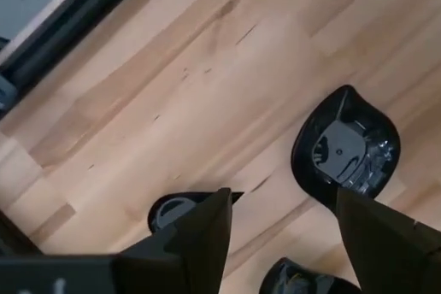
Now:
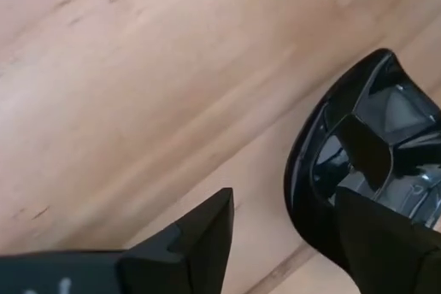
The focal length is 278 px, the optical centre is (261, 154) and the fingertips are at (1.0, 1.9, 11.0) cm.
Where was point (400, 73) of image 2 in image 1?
[358, 98]
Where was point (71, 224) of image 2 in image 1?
[191, 182]
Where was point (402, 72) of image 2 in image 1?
[360, 98]
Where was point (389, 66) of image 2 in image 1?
[350, 95]
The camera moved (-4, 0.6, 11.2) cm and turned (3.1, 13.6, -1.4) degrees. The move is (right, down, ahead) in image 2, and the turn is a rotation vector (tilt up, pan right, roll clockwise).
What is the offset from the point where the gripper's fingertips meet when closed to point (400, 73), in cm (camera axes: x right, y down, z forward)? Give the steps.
In image 1: (358, 98)
Lens distortion: small
Without the rotation = (358, 98) rotated by (-3.1, -13.6, 1.4) degrees = (289, 117)
Shift in x = 289 - 400 = -111 px
Pixels from centre = 289 - 261 = 28 px
Depth = (focal length * move right - pixels from centre * move ahead) / shift = (278 * (-4) - 28 * 11.2) / (-111) = (-1112 - 313.6) / (-111) = -1425.6 / (-111) = 12.8 cm
Right of the camera = (x - centre x) * depth / focal length = (400 - 261) * 12.8 / 278 = 6.4 cm
Down from the camera = (y - centre y) * depth / focal length = (73 - 154) * 12.8 / 278 = -3.7 cm
From the fingertips = (right, down, depth) - fingertips = (6.4, -3.7, 12.8) - (1.0, 1.9, 11.0) = (5.4, -5.6, 1.8) cm
Is that point where the fingertips would close? no
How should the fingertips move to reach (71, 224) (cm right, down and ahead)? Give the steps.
In image 1: (191, 182)
Lens distortion: small
Without the rotation = (191, 182) rotated by (-3.1, -13.6, 1.4) degrees = (113, 198)
Shift in x = 113 - 71 = 42 px
Pixels from centre = 113 - 261 = -148 px
Depth = (focal length * move right - pixels from centre * move ahead) / shift = (278 * (-4) - (-148) * 11.2) / 42 = (-1112 - (-1657.6)) / 42 = 545.6 / 42 = 13.0 cm
Right of the camera = (x - centre x) * depth / focal length = (71 - 261) * 13.0 / 278 = -8.9 cm
Down from the camera = (y - centre y) * depth / focal length = (224 - 154) * 13.0 / 278 = 3.3 cm
From the fingertips = (right, down, depth) - fingertips = (-8.9, 3.3, 13.0) - (1.0, 1.9, 11.0) = (-9.9, 1.4, 2.0) cm
Is that point where the fingertips would close? no
